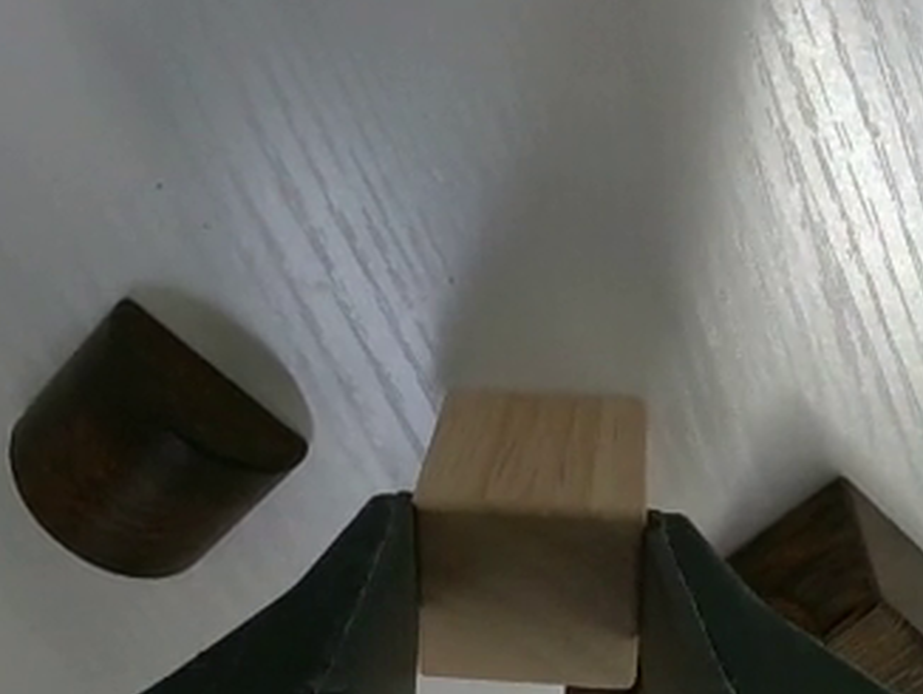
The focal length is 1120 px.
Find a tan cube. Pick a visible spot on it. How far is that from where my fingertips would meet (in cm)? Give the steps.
Where the fingertips would meet: pixel (526, 536), depth ≈ 14.9 cm
Tan cube: pixel (530, 499), depth ≈ 13.6 cm
Ahead = object depth - fingertip depth = 13.6 - 14.9 = -1.3 cm
Right of the fingertips ≈ 0.1 cm
Down from the fingertips ≈ -0.6 cm
Distance = sqrt(ahead^2 + right^2 + down^2) = sqrt((-1.3)^2 + 0.1^2 + (-0.6)^2) = 1.4 cm
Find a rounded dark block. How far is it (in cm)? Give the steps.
Location: (145, 451)
Opposite edges: (48, 383), (229, 529)
Apparent size = sqrt((229 - 48)^2 + (529 - 383)^2) = 233 px
Real size ≈ 3.3 cm
Distance from the camera = focal length * real size / apparent size = 1120 * 3.3 / 233 = 15.9 cm
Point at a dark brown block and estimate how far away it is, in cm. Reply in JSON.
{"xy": [830, 565], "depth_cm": 15.5}
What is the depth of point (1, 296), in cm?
16.1
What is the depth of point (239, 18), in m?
0.140
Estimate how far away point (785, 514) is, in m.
0.169
